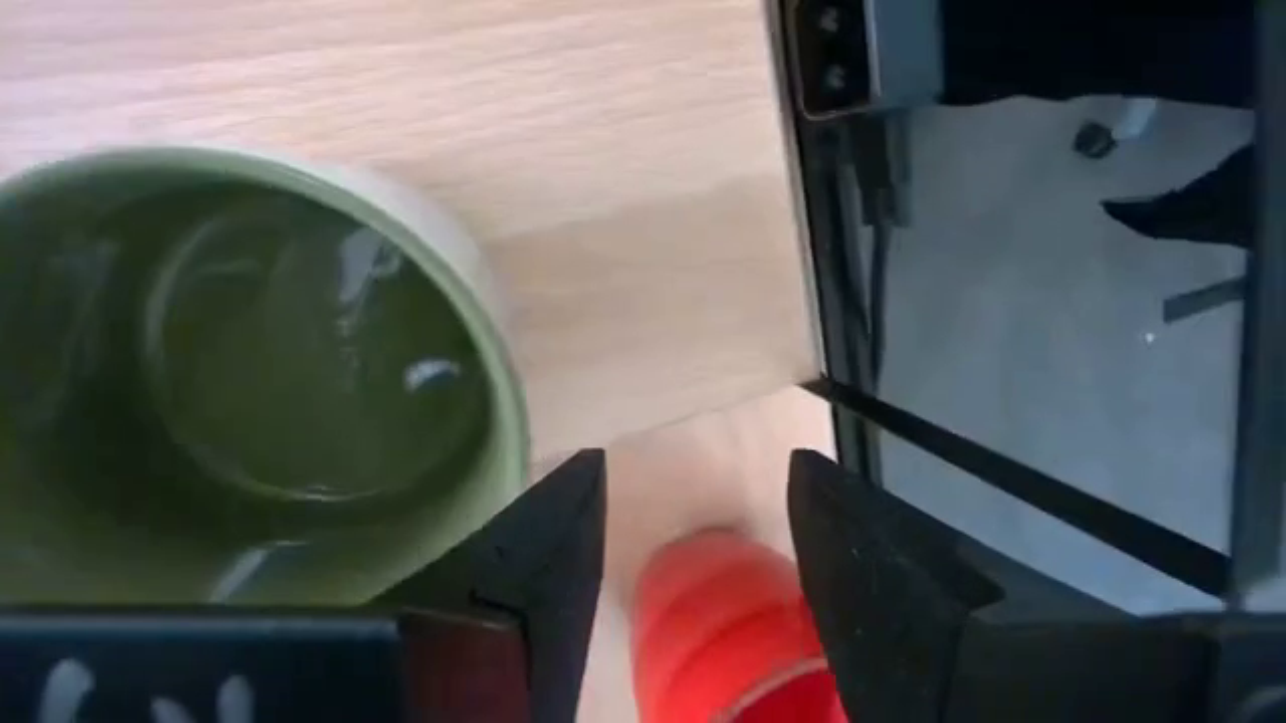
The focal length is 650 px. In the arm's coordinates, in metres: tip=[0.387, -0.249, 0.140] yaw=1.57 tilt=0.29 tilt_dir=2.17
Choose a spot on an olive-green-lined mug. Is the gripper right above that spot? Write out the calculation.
Olive-green-lined mug: at (266, 418)
Spot straight below the gripper: (603, 370)
Offset right in the image: about -0.097 m
Offset up in the image: about -0.008 m
Image right, in the arm's axes = (cos(yaw), sin(yaw)) = (cos(1.57), sin(1.57)) = (0.001, 1.000)
Image up, in the arm's axes = (-sin(yaw), cos(yaw)) = (-1.000, 0.001)
Move = offset right * image right + offset up * image up = -0.097 * (0.001, 1.000) + (-0.008) * (-1.000, 0.001) = (0.008, -0.097) m
New position = tip + move = (0.387, -0.249) + (0.008, -0.097) = (0.395, -0.346) m
Distance to move = sqrt(0.008^2 + (-0.097)^2) = 0.097 m
Lined up (within 0.02 m)? 0.097 >= 0.02, so no
